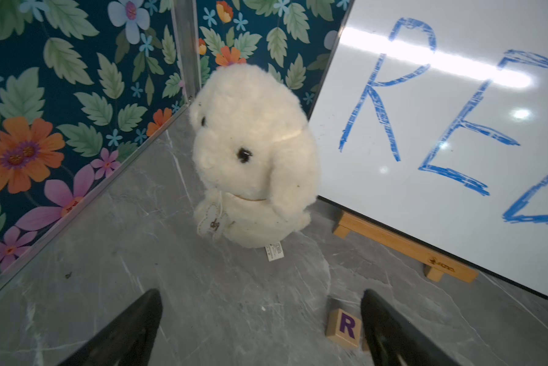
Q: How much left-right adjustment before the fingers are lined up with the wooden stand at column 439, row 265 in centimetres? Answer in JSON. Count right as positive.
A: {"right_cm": 24.8}
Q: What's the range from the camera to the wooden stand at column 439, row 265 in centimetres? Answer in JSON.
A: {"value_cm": 28.9}
